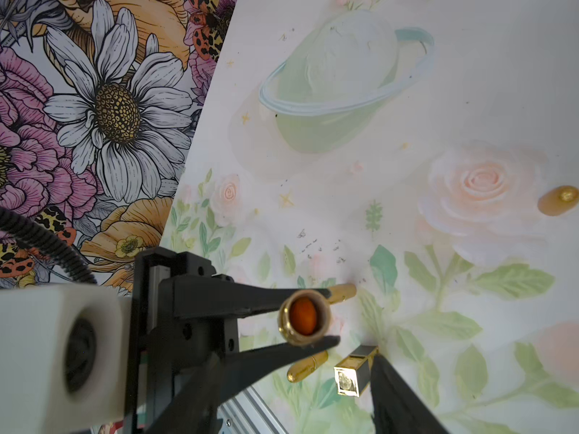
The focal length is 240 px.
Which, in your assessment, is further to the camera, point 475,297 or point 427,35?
point 427,35

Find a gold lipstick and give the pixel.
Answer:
(304, 317)

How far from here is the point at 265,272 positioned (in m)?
0.40

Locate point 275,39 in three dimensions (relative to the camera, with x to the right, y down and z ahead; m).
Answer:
(-0.025, -0.294, 0.445)

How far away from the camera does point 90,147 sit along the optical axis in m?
0.49

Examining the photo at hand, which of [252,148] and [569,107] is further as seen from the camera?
[252,148]

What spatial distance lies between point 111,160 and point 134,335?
0.52 m

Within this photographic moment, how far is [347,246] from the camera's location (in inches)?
12.48

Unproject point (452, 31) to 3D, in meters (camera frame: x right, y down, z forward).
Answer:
(0.184, -0.194, 0.276)

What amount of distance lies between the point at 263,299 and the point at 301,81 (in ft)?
1.20

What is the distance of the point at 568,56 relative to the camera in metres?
0.22

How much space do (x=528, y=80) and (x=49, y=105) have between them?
670 millimetres

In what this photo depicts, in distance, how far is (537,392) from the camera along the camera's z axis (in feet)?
0.65

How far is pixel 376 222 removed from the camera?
0.980 feet

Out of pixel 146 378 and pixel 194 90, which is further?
pixel 194 90

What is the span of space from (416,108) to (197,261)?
28.7 centimetres

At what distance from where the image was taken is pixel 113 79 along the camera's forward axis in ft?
1.56

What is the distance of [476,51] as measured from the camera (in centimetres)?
26.0
